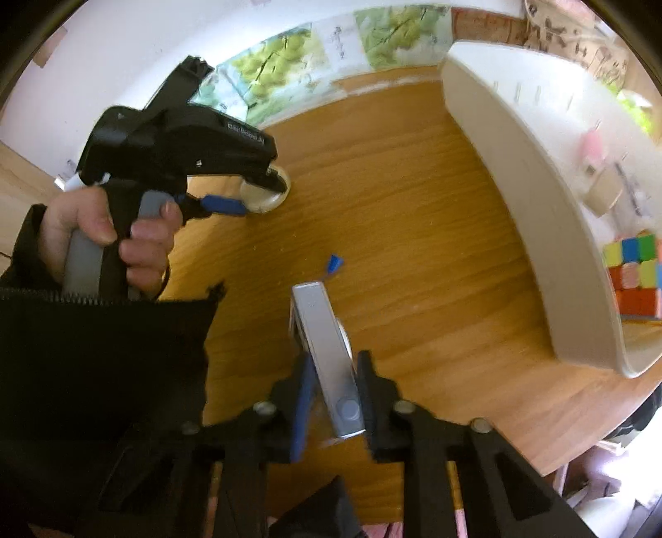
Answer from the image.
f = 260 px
The camera's distance to the spot at (273,185) comes out to 20.6 cm.
The camera is separated from the spot at (352,237) by 19.4 cm.
Judging by eye, the spot at (316,94) is 27.7 cm from the camera.
